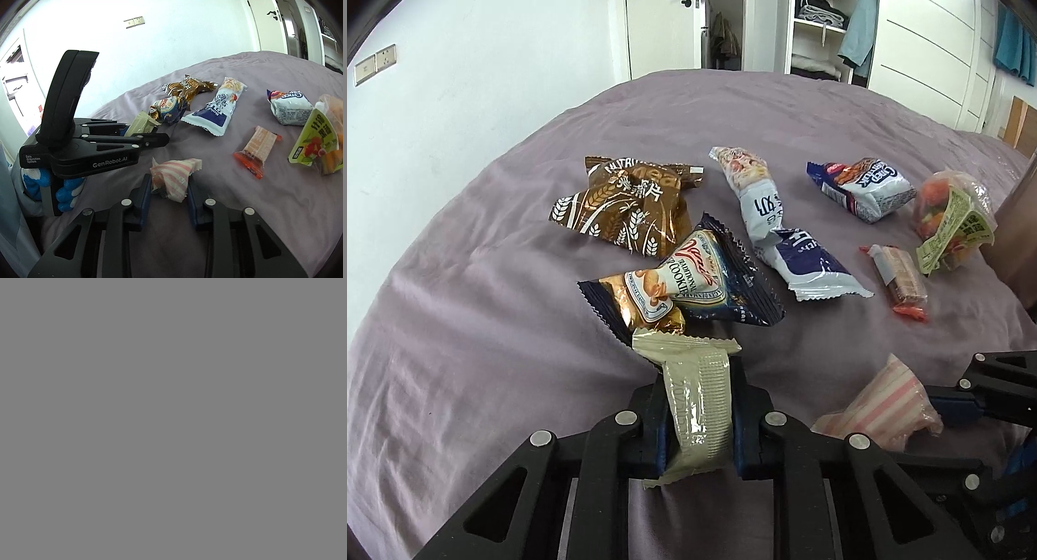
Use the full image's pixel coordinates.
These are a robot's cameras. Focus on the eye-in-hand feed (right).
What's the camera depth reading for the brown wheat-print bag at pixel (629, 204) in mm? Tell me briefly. Estimated at 154 mm.
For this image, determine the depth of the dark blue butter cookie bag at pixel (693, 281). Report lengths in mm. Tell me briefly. About 103 mm.
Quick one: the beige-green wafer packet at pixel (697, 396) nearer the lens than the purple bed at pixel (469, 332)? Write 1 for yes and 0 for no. 1
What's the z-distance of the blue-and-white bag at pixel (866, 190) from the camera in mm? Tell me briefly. Roughly 162 mm.
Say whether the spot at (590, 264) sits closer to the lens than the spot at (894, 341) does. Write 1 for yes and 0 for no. 0
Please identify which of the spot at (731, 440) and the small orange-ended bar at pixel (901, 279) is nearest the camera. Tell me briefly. The spot at (731, 440) is nearer the lens.
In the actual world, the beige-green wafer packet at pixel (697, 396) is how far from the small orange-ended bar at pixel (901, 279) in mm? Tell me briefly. 131 mm
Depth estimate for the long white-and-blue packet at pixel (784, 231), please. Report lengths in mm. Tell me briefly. Somewhere near 139 mm.
